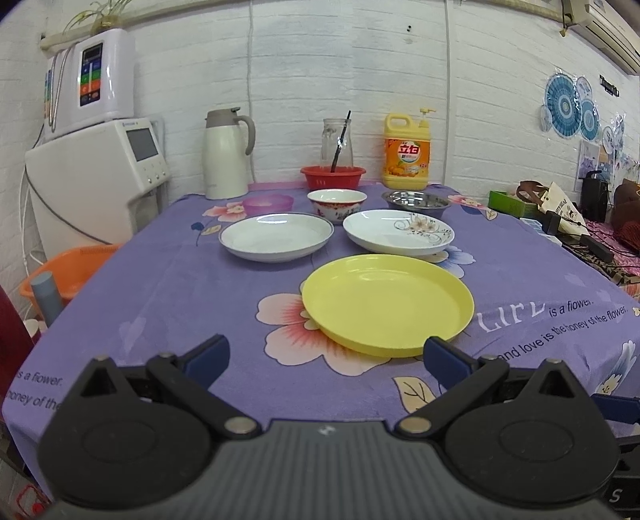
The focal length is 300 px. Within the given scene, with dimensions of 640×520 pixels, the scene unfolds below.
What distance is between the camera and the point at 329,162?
31.03 inches

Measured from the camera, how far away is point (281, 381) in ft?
0.73

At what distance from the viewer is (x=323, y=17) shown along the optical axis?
69.5 centimetres

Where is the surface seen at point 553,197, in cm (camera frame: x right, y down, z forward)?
(83.3, -25.7, 86.6)

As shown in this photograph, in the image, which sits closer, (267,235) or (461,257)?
(461,257)

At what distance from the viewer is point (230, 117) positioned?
2.332 ft

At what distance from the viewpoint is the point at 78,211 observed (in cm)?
60.8

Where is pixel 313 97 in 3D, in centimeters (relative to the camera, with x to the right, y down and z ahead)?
(-5.1, -52.1, 81.7)

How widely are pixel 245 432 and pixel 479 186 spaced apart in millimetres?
1186

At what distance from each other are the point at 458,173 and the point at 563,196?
0.45m

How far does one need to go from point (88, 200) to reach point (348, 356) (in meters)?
0.81

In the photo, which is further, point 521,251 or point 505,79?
point 505,79

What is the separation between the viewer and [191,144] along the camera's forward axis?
0.81 metres

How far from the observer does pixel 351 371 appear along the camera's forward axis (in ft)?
0.77

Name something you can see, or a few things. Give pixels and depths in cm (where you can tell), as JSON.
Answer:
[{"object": "yellow plate", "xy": [385, 304], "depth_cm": 31.8}, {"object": "steel bowl", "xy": [417, 202]}, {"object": "flower-patterned white plate", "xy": [397, 232], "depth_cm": 50.6}, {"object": "orange basin", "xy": [70, 273]}, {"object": "glass jug", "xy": [337, 139]}, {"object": "blue-rimmed white plate", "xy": [276, 236], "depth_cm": 48.0}]

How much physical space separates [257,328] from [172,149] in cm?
80.8

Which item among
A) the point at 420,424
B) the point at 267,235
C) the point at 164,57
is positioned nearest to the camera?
the point at 420,424

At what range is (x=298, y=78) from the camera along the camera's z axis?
2.568 ft
